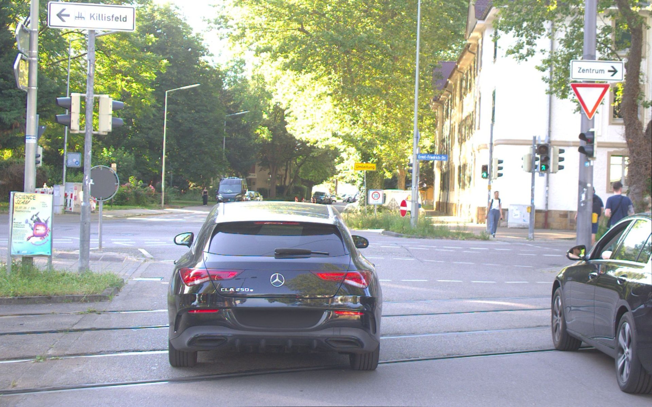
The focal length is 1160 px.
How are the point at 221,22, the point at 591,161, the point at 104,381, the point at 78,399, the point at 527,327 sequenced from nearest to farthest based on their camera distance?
the point at 78,399, the point at 104,381, the point at 527,327, the point at 591,161, the point at 221,22

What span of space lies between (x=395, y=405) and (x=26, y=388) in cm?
278

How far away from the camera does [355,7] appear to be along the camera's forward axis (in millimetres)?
53812

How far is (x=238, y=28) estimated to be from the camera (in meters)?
60.1

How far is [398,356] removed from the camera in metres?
11.0

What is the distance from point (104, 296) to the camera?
15.0 metres

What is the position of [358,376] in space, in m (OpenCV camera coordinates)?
(0.29, 1.47, 9.68)

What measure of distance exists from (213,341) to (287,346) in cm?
57

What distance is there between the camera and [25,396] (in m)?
8.52

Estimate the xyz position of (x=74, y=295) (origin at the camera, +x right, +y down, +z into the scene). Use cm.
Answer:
(-318, 122, 1481)

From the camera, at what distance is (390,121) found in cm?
5848

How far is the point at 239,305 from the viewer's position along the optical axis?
348 inches

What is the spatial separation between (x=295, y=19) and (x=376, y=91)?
5979 mm

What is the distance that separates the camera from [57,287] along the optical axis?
49.2 ft

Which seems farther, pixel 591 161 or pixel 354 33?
pixel 354 33

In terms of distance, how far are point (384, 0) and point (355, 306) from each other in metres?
49.1

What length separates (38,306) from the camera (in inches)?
565

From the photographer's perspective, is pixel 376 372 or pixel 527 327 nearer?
pixel 376 372

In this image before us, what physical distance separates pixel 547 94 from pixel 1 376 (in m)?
44.2

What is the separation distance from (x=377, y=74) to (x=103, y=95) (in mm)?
14074

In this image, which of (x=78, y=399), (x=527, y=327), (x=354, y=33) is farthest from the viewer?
(x=354, y=33)

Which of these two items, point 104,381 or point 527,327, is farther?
point 527,327

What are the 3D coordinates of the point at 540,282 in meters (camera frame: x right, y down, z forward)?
(3.88, 1.48, 20.87)
